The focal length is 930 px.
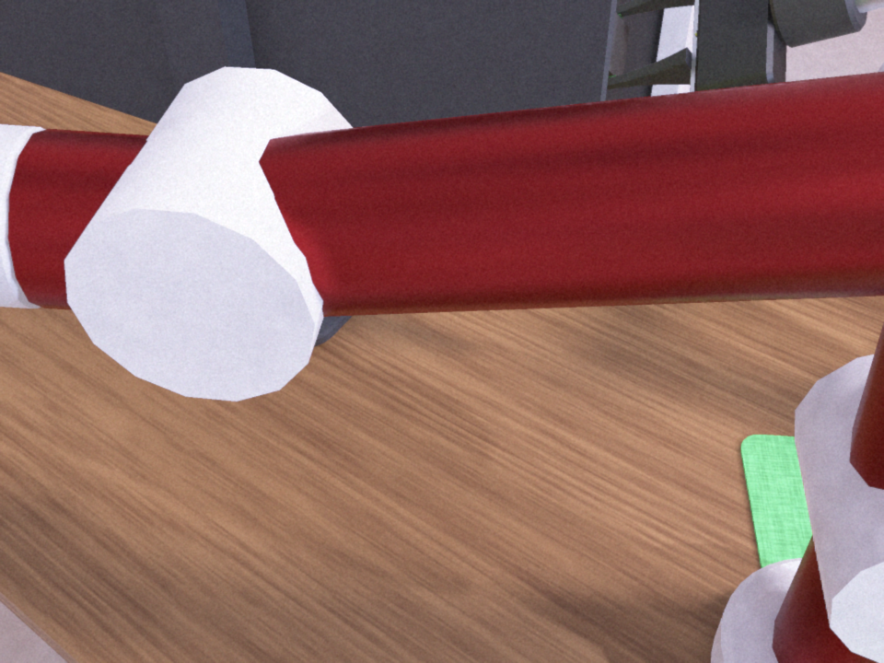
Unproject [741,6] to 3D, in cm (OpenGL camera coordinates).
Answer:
(21.1, 22.8, -65.6)

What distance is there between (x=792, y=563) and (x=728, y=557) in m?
0.051

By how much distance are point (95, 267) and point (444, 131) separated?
0.414ft

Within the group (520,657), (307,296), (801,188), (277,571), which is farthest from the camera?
(277,571)

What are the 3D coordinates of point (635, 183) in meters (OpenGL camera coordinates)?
(0.058, 0.044, -0.278)

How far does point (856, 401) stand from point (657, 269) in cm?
14.7

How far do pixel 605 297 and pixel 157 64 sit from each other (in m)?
0.502

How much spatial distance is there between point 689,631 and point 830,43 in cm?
294.2

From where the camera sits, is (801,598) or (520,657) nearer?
(801,598)

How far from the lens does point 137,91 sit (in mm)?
718

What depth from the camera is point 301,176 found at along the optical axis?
0.315 metres

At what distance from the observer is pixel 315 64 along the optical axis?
60.8 cm

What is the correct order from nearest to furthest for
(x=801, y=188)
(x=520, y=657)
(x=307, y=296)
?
(x=801, y=188) < (x=307, y=296) < (x=520, y=657)

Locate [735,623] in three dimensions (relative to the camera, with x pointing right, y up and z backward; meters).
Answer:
(0.148, -0.148, -0.472)

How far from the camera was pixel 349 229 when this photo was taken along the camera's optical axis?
0.307m

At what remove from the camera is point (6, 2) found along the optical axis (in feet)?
2.408

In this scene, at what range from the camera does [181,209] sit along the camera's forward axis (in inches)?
11.62

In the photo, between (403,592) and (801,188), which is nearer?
(801,188)

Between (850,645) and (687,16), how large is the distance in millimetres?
1672

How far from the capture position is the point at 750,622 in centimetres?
47.2

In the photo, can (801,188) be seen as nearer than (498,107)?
Yes

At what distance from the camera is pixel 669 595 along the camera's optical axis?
52.6 centimetres

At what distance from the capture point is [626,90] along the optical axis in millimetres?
1909
